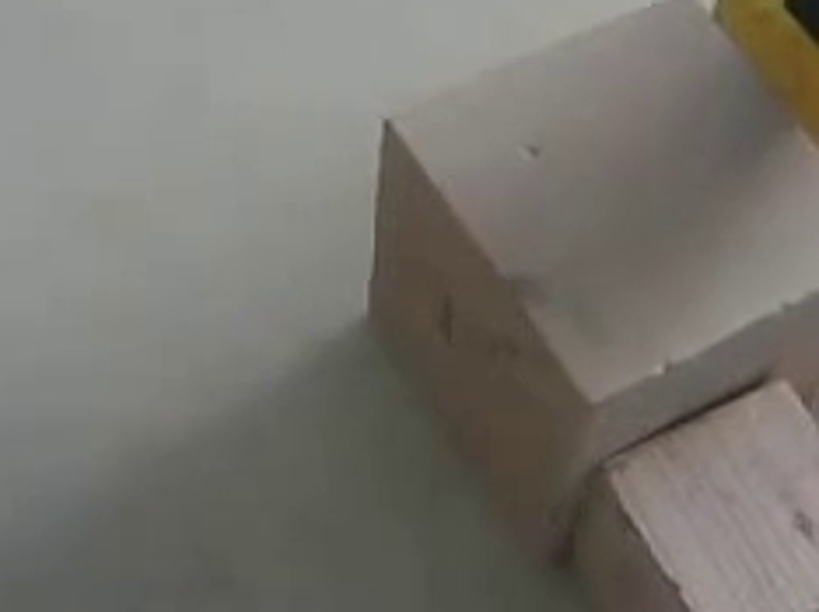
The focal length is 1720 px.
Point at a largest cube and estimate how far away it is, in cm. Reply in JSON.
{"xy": [621, 246], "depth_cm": 35.4}
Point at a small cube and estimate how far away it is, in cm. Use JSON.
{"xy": [729, 554], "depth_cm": 36.0}
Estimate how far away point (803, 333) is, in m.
0.37
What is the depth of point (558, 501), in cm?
37.6
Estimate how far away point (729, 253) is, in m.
0.36
